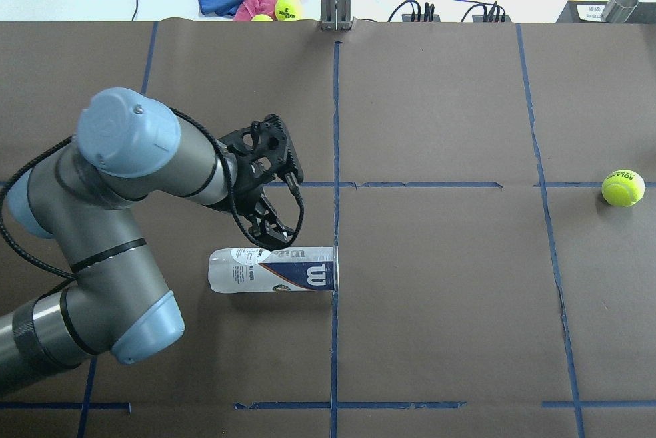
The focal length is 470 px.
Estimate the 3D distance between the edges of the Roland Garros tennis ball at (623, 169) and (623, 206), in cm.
6.6
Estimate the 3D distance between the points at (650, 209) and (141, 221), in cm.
95.8
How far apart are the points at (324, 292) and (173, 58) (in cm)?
60.4
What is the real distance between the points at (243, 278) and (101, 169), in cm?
36.5
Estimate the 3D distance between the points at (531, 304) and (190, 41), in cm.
88.6
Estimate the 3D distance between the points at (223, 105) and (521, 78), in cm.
62.7
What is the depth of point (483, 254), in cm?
85.3
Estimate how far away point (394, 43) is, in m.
1.023
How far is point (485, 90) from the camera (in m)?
0.980
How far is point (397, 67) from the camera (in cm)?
99.3
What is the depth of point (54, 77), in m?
0.980
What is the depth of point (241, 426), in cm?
74.3
